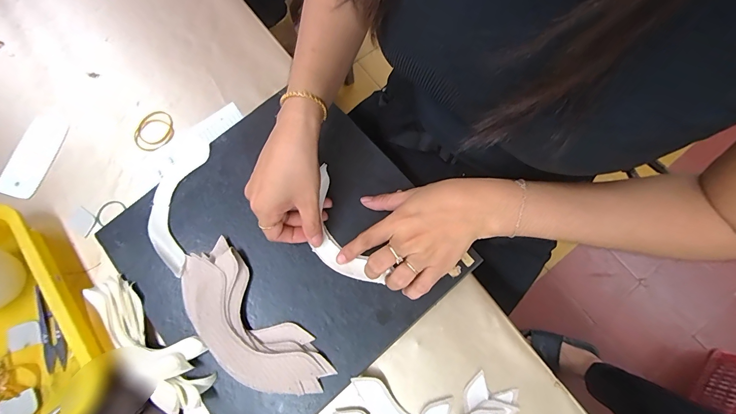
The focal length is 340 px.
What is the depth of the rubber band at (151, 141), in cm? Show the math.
Edge pixels: (134, 131), (174, 131)
Physical size across the line of sight ≈ 5.1 cm
Size in the image = 174 - 134 = 40 px
Depth = focal length · physical size / size in the image = 340 · 5.1 / 40 = 43.3 cm
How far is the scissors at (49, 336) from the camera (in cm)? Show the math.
Edge pixels: (38, 288), (53, 373)
Physical size across the line of sight ≈ 9.4 cm
Size in the image = √((53 - 38)² + (373 - 288)²) = 86 px
Depth = focal length · physical size / size in the image = 340 · 9.4 / 86 = 37.2 cm
